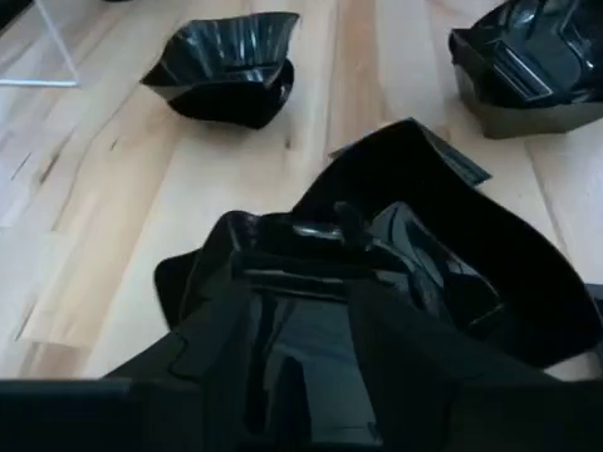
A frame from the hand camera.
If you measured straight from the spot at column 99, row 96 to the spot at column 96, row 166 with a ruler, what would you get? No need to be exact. roughly 8 cm
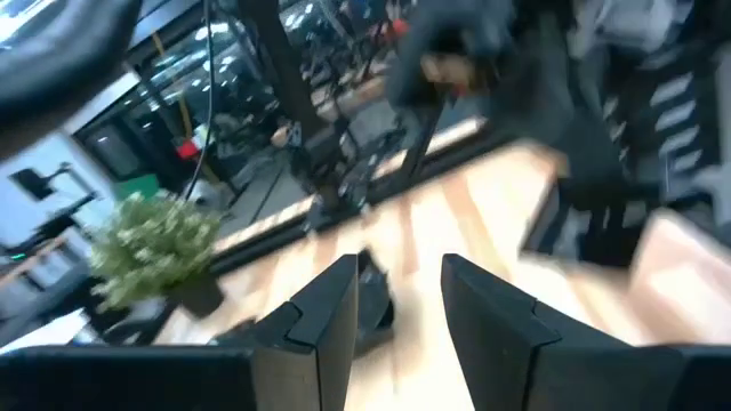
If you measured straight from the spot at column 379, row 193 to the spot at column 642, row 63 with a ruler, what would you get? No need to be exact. roughly 43 cm
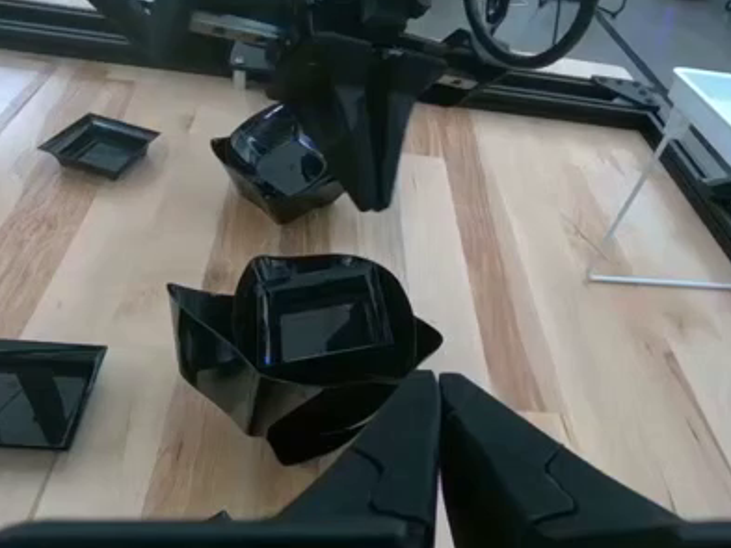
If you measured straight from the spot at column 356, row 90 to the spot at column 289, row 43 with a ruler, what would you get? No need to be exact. roughly 4 cm
